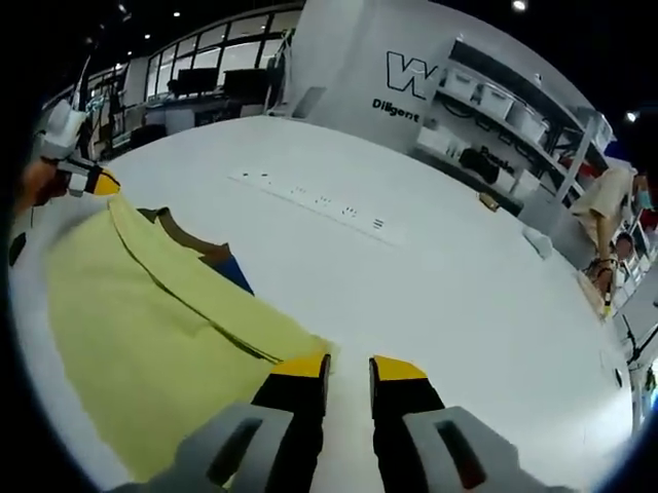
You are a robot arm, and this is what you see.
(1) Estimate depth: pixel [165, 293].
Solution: 5.2 inches.
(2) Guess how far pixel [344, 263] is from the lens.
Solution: 8.7 inches.
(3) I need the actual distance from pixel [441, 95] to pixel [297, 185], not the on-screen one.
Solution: 79.7 inches.
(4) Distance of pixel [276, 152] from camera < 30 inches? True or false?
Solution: True.
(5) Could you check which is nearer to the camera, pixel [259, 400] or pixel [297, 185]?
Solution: Pixel [259, 400].
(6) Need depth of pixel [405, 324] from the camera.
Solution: 7.2 inches.
